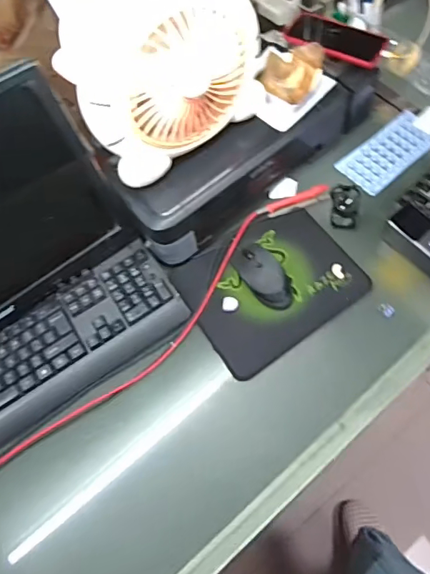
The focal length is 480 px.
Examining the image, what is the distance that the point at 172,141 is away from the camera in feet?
2.052

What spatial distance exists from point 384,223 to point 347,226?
6.0cm

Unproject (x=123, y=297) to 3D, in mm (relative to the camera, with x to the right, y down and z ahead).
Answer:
(-131, 10, 712)

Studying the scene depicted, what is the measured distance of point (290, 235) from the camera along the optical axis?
76.3 centimetres

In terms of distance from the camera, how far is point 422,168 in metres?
0.772

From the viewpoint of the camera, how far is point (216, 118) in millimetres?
653

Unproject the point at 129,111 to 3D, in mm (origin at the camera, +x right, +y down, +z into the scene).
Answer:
(-103, -214, 558)

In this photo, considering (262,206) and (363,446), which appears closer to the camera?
(262,206)

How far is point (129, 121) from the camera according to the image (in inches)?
22.29

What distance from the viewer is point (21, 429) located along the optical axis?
675 mm

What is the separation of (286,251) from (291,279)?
4.8 cm

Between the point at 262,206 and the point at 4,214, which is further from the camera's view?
the point at 4,214

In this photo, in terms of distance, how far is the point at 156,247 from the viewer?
726 mm

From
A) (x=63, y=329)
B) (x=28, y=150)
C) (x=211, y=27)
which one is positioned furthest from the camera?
(x=28, y=150)

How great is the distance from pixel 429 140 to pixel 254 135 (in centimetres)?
34.1

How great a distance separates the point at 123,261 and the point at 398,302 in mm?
429

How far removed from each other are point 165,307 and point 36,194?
0.403 m

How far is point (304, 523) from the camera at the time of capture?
1.244 m

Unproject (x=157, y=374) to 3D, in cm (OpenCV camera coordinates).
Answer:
(-8.1, 11.9, 72.2)

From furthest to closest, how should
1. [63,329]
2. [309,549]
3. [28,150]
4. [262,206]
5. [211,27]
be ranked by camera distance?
[309,549]
[28,150]
[262,206]
[63,329]
[211,27]

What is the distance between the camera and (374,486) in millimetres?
1233

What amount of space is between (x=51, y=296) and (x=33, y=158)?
1.059 ft
